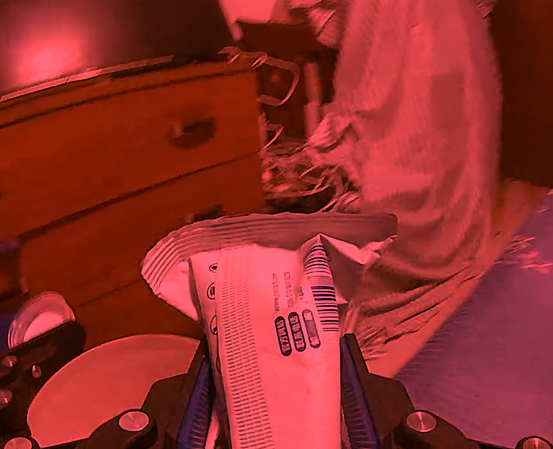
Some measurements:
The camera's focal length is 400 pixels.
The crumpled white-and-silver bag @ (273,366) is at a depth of 0.09 m.
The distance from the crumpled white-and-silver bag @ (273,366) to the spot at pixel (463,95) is 1.54 m.
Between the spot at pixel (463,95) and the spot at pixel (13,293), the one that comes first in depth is the spot at pixel (13,293).
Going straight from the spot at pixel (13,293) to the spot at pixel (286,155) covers 0.79 m.
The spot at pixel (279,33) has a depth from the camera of 1.18 m.
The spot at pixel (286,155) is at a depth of 1.10 m.
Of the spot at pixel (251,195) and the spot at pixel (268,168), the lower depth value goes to the spot at pixel (251,195).
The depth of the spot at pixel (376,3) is 1.09 m.
